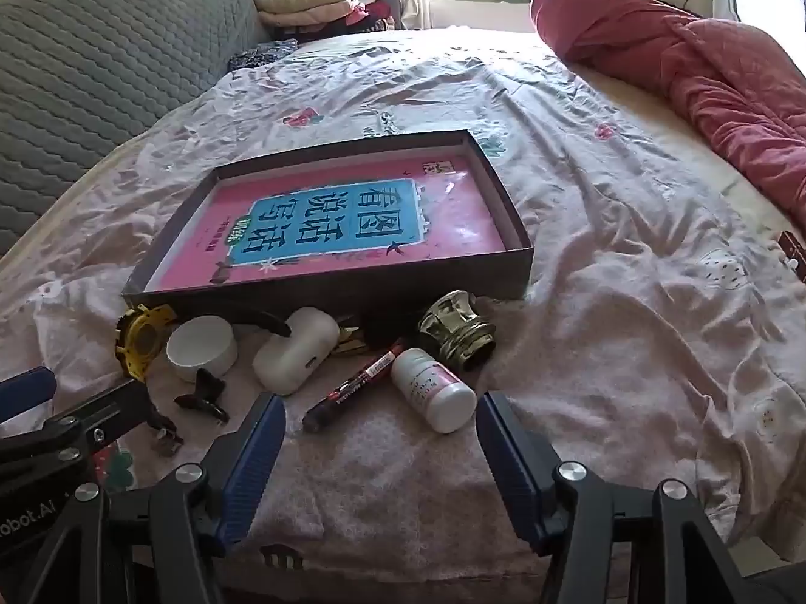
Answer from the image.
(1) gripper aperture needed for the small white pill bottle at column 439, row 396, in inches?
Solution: 1.0 in.
